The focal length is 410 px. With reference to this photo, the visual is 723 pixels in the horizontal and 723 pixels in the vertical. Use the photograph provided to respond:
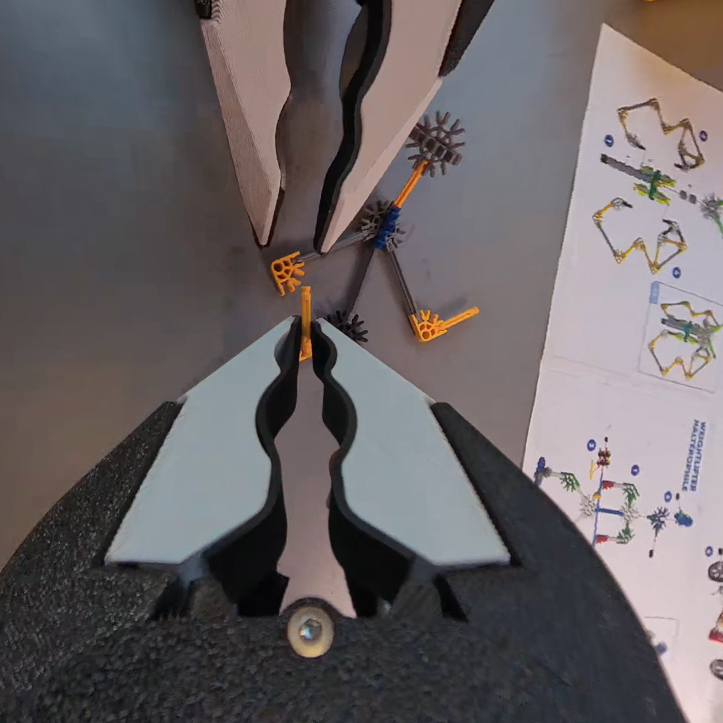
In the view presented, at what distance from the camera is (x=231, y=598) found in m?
0.069

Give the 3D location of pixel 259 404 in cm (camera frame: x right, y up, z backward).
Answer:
(-2.5, -1.0, -9.4)

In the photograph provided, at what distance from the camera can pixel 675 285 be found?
0.275 metres

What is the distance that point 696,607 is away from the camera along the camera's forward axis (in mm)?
285

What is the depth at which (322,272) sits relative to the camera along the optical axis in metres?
0.184

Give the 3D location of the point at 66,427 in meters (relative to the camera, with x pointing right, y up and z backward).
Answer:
(-0.113, -0.025, -0.141)

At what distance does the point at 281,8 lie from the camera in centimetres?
10.6

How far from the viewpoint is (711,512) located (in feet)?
0.948

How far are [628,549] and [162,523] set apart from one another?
0.932 feet

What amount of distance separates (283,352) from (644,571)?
0.900ft

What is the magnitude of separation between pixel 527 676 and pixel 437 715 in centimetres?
1.2

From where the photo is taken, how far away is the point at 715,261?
0.288 metres

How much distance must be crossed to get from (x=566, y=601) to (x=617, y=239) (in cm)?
24.7

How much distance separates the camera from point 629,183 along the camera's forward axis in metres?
0.260

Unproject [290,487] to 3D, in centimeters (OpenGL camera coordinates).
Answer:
(-3.4, -5.6, -17.8)

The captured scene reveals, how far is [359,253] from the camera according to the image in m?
0.191
